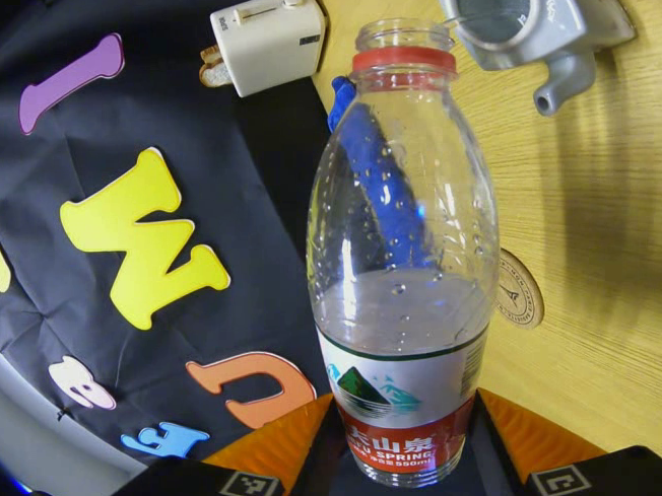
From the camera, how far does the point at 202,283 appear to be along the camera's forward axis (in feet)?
2.126

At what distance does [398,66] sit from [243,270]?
61.4 centimetres

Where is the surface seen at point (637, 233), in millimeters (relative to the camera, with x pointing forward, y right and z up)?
(128, 177, 13)

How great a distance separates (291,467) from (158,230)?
2.129 ft

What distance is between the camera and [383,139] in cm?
8.4

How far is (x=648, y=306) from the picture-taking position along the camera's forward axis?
0.131m

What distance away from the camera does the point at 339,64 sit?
1.430ft

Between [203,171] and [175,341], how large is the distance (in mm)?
430

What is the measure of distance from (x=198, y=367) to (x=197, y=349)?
6.2 cm

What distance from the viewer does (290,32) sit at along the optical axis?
1.101 ft

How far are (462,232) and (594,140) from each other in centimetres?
14.4

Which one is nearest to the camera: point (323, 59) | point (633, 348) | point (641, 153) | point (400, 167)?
point (400, 167)

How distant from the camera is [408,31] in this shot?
0.077 metres

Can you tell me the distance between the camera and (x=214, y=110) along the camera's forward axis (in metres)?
0.571

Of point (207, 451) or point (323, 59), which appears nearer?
point (323, 59)

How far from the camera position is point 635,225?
12.8 cm

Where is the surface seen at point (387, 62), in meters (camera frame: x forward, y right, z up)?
(0.082, 0.013, 0.063)

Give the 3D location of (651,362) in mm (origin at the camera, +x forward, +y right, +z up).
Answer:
(132, 223, -94)

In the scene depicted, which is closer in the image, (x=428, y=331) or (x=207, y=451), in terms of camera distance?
(x=428, y=331)

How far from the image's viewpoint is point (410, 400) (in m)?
0.091

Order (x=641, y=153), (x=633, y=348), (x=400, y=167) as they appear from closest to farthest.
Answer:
(x=400, y=167) → (x=641, y=153) → (x=633, y=348)
